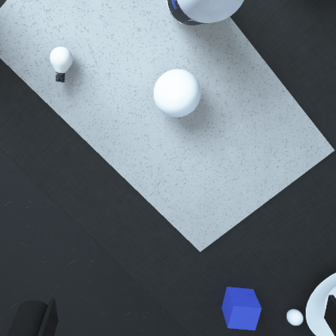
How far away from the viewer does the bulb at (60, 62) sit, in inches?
16.2 in
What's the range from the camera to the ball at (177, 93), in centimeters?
40.5 cm
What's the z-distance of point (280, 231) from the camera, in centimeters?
54.8 cm
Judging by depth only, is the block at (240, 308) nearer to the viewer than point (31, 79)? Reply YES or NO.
NO
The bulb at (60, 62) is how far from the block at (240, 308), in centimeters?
42.7 cm
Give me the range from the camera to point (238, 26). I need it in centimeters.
44.1 cm
